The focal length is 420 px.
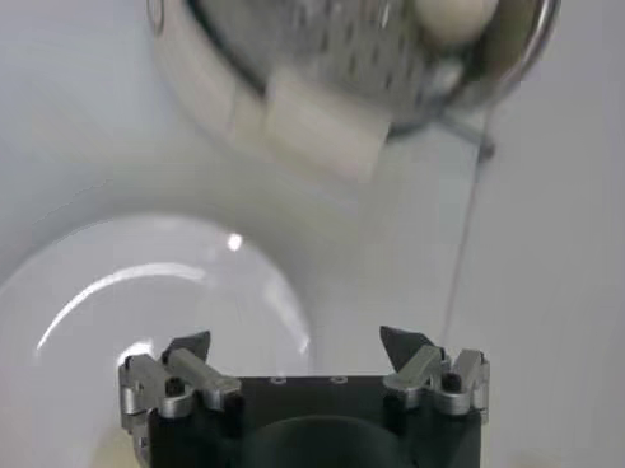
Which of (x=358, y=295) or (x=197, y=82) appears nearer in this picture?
(x=197, y=82)

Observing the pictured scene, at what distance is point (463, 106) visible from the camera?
1.102 feet

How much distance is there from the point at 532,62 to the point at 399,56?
0.324 ft

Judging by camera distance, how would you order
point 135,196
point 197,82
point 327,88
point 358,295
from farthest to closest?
point 358,295, point 135,196, point 197,82, point 327,88

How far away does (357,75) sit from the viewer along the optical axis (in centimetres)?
33.2

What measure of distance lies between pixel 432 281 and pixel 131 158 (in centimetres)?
38.4

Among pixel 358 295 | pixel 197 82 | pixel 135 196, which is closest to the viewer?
pixel 197 82

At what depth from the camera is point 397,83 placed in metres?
0.352

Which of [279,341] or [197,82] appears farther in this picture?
[279,341]

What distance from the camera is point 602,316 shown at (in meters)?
0.410

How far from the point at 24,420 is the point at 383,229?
0.410 meters

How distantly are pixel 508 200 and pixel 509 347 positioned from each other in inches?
7.07

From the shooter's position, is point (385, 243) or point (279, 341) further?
point (385, 243)

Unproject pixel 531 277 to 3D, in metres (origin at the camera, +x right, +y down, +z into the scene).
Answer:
(0.241, 0.049, 0.482)

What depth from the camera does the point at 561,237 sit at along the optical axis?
46.7cm

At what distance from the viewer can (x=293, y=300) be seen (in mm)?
428

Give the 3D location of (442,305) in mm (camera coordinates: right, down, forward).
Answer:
(166, 93, 553)

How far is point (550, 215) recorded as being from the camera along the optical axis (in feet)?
1.591

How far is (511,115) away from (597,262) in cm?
24.1

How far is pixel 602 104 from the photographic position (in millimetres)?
482

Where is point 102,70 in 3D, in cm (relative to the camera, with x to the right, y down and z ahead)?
(-19.6, -15.2, 37.7)

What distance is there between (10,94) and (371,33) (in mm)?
309

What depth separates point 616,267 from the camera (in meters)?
0.414
